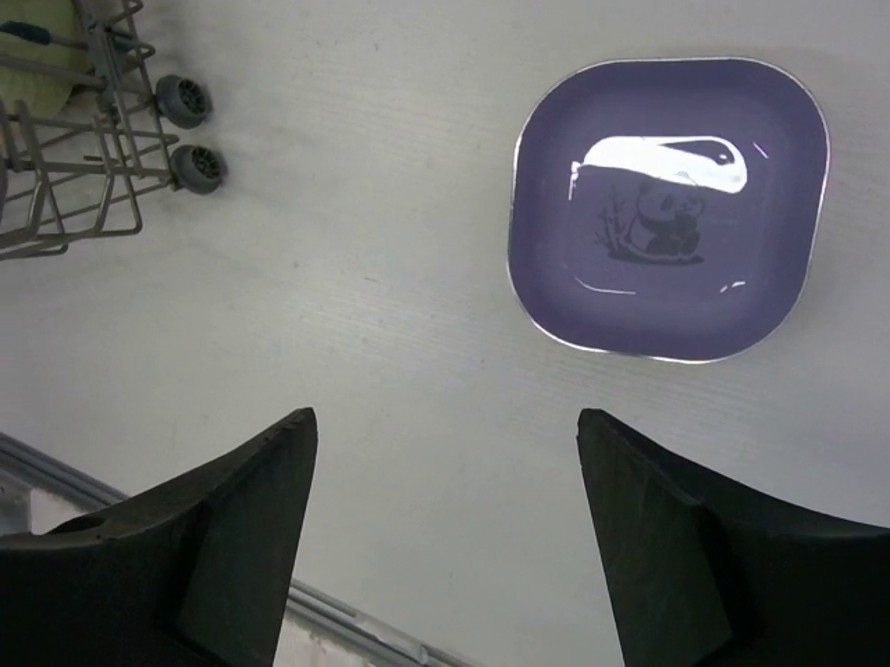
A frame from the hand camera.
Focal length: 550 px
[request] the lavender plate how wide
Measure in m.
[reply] about 0.149 m
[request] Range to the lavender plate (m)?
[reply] about 0.295 m
